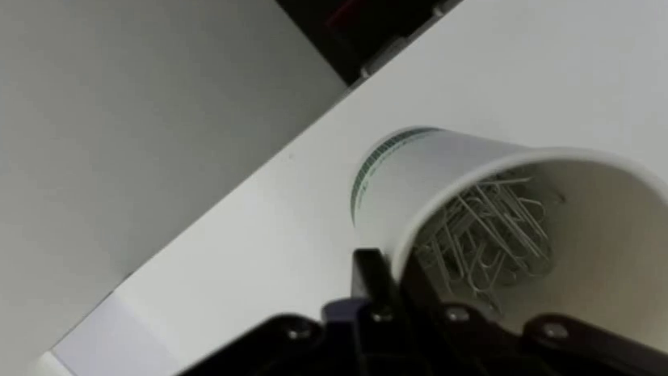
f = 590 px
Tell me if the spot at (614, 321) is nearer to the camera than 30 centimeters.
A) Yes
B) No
A)
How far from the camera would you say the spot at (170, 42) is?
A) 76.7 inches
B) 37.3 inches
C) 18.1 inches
B)
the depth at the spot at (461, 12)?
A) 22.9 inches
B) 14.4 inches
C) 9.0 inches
B)
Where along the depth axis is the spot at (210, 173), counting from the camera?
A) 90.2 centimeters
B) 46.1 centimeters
A)
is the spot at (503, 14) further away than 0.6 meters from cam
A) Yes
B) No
B)
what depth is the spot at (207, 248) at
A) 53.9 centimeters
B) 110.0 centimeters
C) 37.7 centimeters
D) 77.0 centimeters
A)
